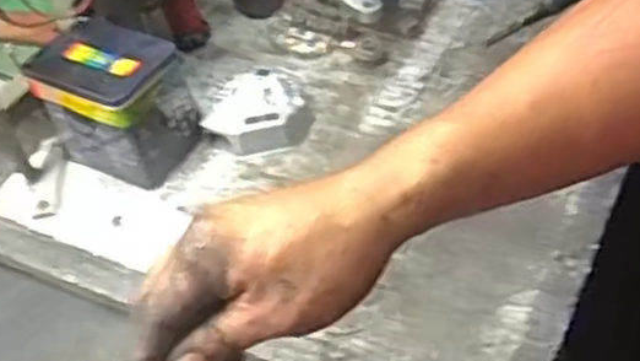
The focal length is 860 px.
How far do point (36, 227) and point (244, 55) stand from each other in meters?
0.305

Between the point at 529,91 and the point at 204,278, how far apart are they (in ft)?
0.605

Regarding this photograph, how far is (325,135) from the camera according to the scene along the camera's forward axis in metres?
0.926

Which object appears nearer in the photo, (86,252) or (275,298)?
(275,298)

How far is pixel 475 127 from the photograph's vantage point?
42.8 cm

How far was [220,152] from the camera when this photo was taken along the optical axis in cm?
92.6

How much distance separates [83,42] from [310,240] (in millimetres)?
548

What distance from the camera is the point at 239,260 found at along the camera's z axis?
409 millimetres

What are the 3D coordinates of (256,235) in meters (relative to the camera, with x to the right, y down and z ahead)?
(-0.029, 0.025, 0.410)

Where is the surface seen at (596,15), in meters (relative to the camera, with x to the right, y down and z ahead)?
(0.145, -0.086, 0.437)

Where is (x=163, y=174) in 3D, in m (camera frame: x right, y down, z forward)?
(-0.161, -0.007, 0.926)

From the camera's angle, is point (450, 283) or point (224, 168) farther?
point (224, 168)

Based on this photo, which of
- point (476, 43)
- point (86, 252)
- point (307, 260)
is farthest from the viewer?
point (476, 43)

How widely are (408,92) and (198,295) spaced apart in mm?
583

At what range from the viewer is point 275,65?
1.004m

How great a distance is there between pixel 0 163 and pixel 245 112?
25.2 cm

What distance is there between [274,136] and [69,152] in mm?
222

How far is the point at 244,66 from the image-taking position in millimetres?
1004

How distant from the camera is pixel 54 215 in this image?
0.907 m

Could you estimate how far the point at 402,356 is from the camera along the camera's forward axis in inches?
29.23

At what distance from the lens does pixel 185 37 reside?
3.419 ft

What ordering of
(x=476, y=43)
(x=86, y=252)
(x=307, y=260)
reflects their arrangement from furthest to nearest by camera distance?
(x=476, y=43), (x=86, y=252), (x=307, y=260)
